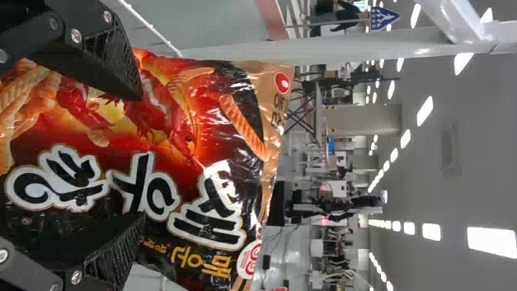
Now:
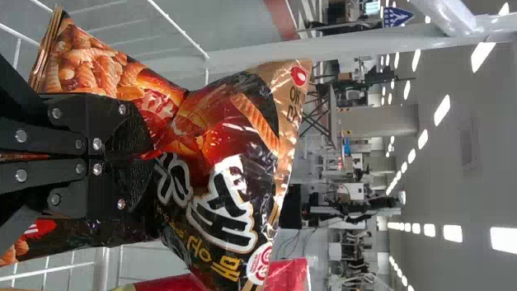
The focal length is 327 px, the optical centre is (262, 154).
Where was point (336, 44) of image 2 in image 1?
[323, 46]
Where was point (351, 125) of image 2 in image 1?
[336, 123]
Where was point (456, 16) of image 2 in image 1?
[465, 21]
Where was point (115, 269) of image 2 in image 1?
out of view
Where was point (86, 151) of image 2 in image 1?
moved
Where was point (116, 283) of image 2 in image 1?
out of view
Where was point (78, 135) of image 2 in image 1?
moved
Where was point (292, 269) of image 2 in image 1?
out of view
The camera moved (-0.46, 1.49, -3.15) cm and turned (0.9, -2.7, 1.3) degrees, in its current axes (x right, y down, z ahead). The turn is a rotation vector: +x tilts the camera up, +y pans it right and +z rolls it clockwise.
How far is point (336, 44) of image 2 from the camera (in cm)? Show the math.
Match in image 1: (323, 46)
Lens distortion: small
Corrected for the turn = (323, 46) rotated by (-0.9, 2.7, -1.3) degrees = (336, 49)
Disparity in y = 49 − 44 = 5 px, too small to triangulate
Estimated depth ≈ 25.2 cm
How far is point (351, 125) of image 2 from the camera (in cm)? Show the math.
Match in image 1: (336, 123)
Lens distortion: small
Corrected for the turn = (336, 123) rotated by (-0.9, 2.7, -1.3) degrees = (352, 126)
Disparity in x = 352 − 351 = 1 px, too small to triangulate
Estimated depth ≈ 539.3 cm
